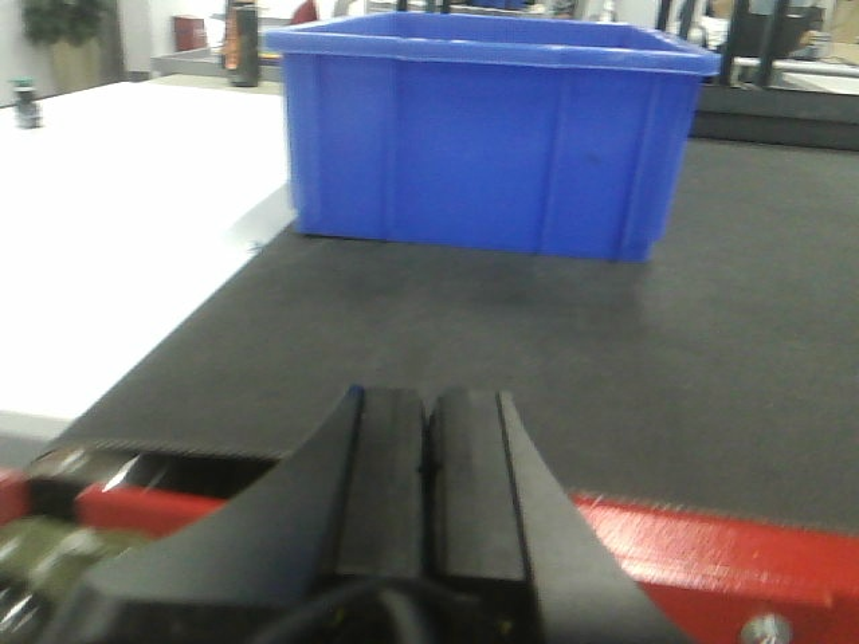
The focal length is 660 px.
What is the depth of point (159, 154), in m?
0.907
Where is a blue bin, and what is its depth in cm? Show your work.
Position in the image: (520, 134)
Endpoints: (288, 115), (684, 147)
Size in the image = sqrt((684 - 288)^2 + (147 - 115)^2) = 397 px
Physical size ≈ 31.9 cm
Distance from the camera = focal length * physical size / size in the image = 660 * 31.9 / 397 = 53.0 cm
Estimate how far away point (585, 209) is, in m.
0.553
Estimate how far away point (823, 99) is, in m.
1.031
